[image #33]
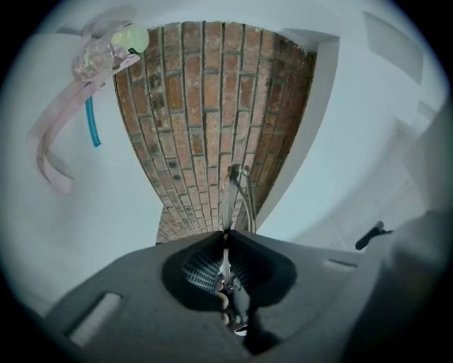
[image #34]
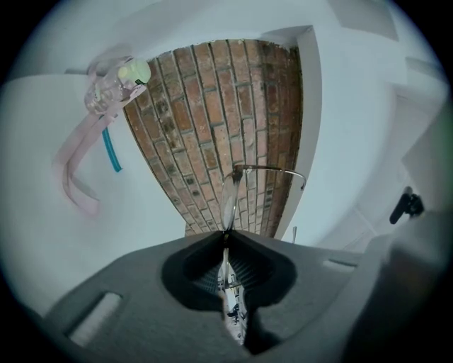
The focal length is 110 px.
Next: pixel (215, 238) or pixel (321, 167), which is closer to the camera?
pixel (215, 238)
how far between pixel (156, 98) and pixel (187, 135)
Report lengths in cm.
around 17.6 cm
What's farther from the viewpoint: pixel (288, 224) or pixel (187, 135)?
pixel (288, 224)
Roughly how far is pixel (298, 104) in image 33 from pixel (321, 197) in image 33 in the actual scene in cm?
around 65.6 cm
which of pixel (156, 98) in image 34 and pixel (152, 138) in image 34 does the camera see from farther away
pixel (152, 138) in image 34
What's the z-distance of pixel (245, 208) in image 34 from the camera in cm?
around 70.5 cm
